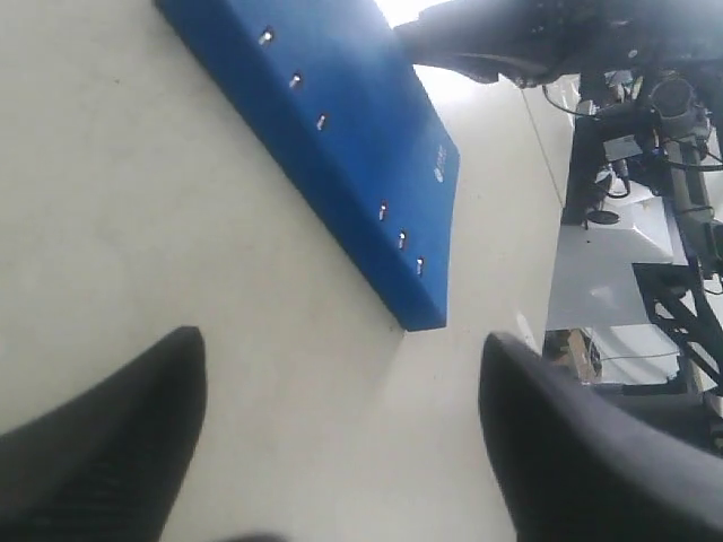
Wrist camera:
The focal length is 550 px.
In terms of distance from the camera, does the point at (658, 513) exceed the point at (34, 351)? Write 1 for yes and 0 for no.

0

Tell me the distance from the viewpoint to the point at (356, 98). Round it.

I'd estimate 25 cm.

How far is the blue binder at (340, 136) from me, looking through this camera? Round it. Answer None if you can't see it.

The camera is 23 cm from the blue binder at (340, 136).

